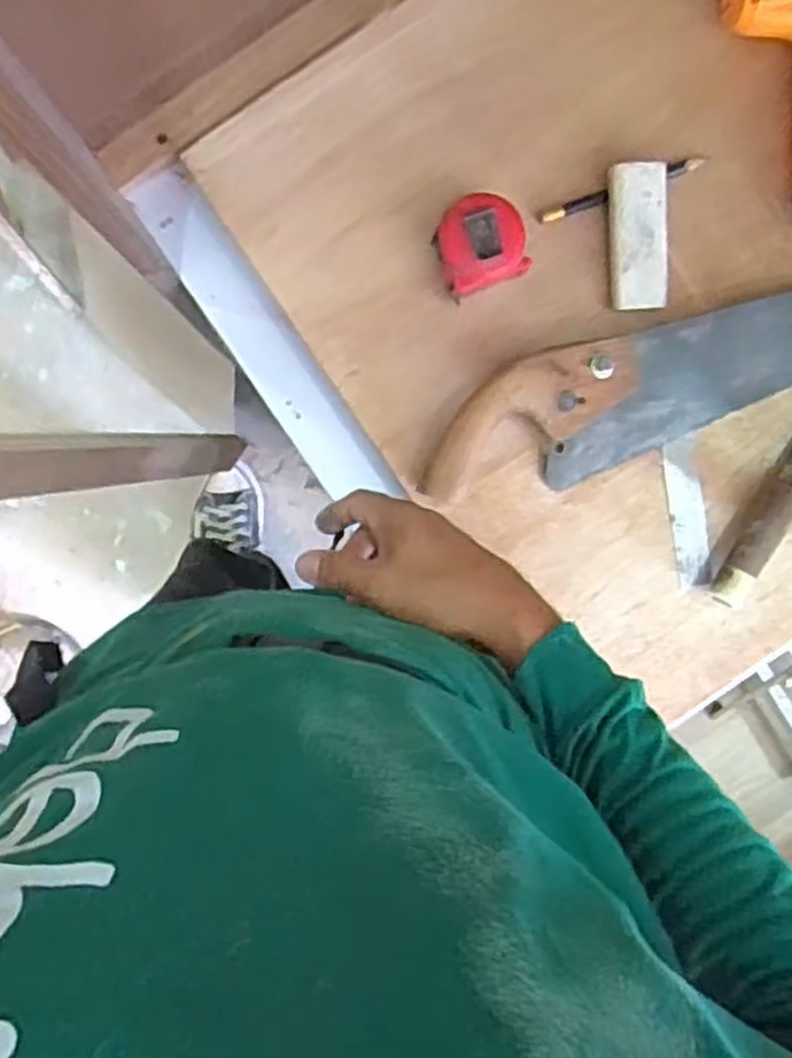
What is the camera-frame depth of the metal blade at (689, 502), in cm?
66.8
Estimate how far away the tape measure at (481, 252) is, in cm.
62.0
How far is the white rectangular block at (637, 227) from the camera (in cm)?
63.0
